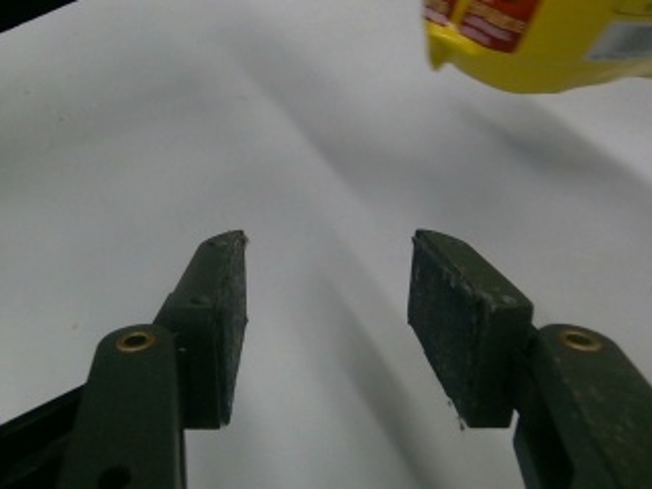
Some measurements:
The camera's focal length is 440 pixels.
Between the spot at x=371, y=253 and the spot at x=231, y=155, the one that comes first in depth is the spot at x=371, y=253.
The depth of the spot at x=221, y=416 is 0.078 m.
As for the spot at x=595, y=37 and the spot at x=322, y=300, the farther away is the spot at x=322, y=300.
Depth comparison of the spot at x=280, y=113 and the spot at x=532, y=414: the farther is the spot at x=280, y=113.
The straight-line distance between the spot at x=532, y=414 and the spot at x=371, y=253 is 0.099 m.
